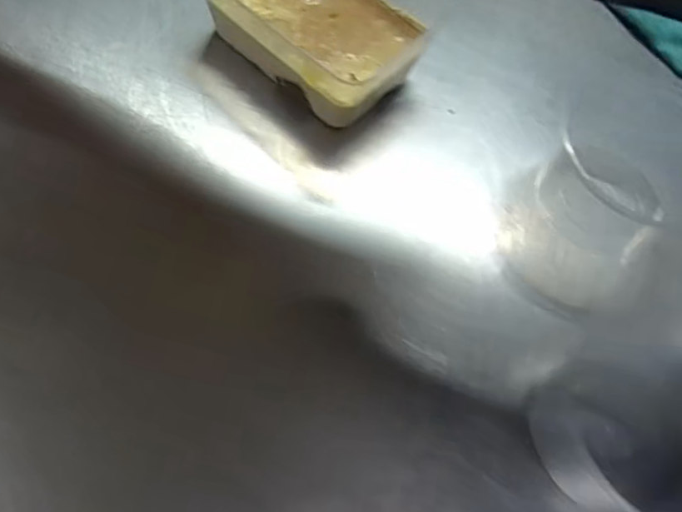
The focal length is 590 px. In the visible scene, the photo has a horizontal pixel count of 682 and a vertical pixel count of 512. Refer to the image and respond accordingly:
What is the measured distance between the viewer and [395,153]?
44.2 cm

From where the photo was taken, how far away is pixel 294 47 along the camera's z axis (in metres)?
0.41

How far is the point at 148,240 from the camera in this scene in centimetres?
39.4

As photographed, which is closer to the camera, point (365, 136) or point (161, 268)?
point (161, 268)

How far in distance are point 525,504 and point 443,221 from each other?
0.18 meters

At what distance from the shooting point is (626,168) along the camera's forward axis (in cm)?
44.6

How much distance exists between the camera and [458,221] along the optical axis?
420 mm

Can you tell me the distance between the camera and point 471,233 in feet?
1.37

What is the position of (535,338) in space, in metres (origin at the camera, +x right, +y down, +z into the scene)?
(0.124, 0.052, 0.389)

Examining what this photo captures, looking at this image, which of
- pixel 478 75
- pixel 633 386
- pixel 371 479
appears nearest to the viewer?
pixel 371 479

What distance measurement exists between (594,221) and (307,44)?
0.24m

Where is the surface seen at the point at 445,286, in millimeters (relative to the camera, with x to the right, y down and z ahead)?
(70, 20, 405)

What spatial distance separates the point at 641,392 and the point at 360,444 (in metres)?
0.18

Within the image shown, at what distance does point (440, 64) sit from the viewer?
0.46 m

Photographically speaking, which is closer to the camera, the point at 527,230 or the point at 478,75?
the point at 527,230

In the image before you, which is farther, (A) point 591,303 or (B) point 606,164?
(B) point 606,164

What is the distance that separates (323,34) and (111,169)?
0.589ft

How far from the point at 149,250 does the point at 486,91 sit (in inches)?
11.19

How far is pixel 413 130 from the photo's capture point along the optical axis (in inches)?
17.58

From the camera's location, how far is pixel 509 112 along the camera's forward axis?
18.33 inches

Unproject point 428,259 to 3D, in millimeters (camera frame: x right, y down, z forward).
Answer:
(59, 1, 411)

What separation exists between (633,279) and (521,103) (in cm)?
15.6

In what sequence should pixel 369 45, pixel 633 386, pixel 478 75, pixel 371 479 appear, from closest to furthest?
pixel 371 479, pixel 633 386, pixel 369 45, pixel 478 75
